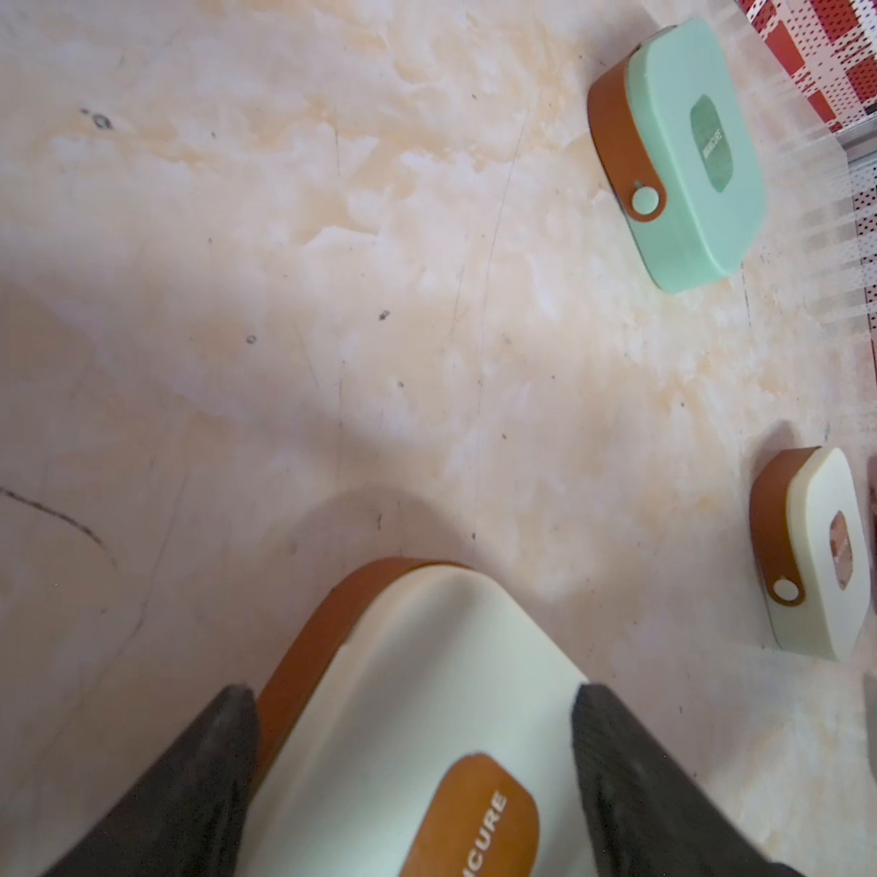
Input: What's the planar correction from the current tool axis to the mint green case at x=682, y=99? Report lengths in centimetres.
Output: 12.0 centimetres to the right and 11.4 centimetres up
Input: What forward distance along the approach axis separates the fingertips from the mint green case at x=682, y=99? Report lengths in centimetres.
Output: 19.7 centimetres
